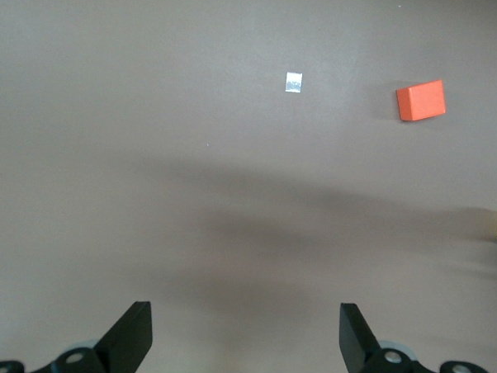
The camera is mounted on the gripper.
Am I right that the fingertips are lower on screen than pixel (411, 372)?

No.

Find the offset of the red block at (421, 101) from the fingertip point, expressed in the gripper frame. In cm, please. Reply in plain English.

23.4 cm to the right, 16.3 cm up and 31.2 cm forward to reach the red block at (421, 101).

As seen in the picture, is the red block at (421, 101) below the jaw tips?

No.

